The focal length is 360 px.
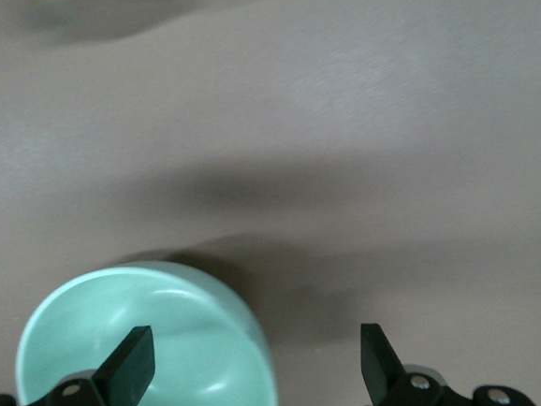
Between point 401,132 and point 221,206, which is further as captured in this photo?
point 221,206

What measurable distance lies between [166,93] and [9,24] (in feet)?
0.32

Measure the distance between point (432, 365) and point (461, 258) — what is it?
0.07 m

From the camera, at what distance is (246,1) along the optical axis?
18.8 centimetres

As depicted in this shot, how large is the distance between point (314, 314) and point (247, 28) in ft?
0.55

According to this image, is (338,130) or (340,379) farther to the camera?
(340,379)

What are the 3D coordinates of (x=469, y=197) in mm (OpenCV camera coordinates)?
(108, -3, 193)

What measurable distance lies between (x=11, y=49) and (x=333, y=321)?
0.24 meters

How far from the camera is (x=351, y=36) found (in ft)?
0.61

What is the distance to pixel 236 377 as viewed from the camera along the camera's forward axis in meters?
0.21

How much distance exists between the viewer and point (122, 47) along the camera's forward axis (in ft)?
0.66

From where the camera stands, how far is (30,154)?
221mm

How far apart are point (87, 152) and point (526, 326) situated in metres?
0.27

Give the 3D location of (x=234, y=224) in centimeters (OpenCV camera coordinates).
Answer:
(-2.1, 1.3, 21.3)

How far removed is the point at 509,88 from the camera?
0.589ft

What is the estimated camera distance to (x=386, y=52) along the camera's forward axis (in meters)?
0.18

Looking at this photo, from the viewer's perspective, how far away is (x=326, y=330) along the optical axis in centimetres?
21.8

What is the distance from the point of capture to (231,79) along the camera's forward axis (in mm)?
197

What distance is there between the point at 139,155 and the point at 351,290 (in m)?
0.15

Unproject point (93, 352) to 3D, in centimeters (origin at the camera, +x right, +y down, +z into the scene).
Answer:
(-10.5, 8.8, 21.6)

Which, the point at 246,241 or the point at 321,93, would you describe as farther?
the point at 246,241
